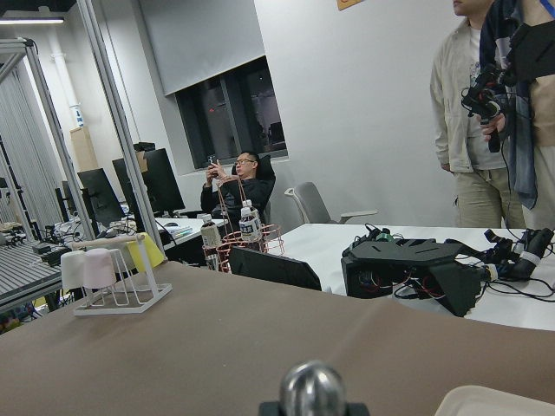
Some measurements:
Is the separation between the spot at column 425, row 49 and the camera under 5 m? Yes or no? Yes
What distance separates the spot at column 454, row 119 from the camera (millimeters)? Roughly 1836 mm from the viewpoint.
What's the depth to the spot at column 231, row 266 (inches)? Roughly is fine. Around 47 in.
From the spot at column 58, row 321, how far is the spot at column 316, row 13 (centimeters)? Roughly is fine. It comes to 259 cm.
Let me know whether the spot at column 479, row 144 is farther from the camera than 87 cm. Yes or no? Yes
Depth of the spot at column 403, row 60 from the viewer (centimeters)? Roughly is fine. The camera is 252 cm from the spot at column 403, row 60.
